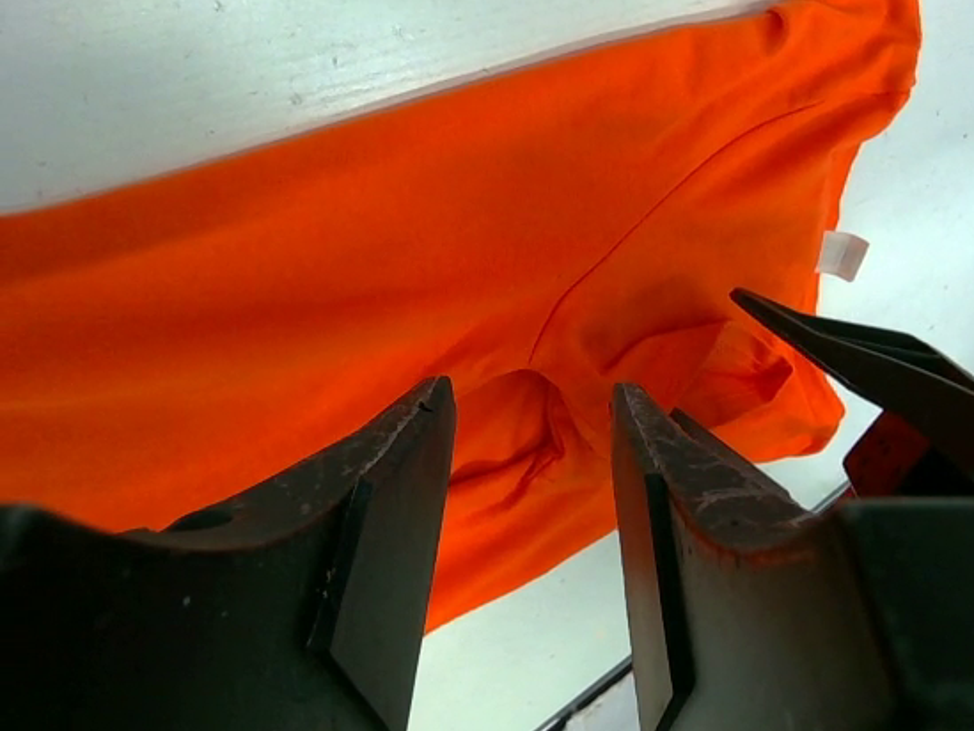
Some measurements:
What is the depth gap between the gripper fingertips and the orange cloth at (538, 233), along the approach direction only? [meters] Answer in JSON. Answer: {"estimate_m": 0.091}
